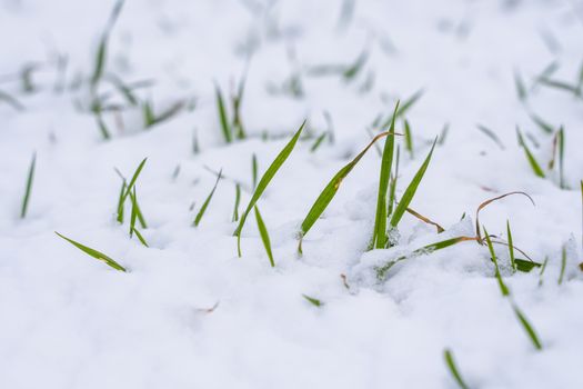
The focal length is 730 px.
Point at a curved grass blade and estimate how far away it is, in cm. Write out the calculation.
Location: (384, 188)
Opposite edges: (378, 248), (398, 101)
Span in pixels = sqrt((398 - 378)**2 + (248 - 101)**2) = 148 px
Physical span ~ 7.2 cm
Distance from the camera = focal length * physical span / span in pixels = 730 * 7.2 / 148 = 35.5 cm
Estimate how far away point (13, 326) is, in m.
0.340
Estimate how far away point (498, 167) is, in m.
0.449
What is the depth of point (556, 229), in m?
0.384
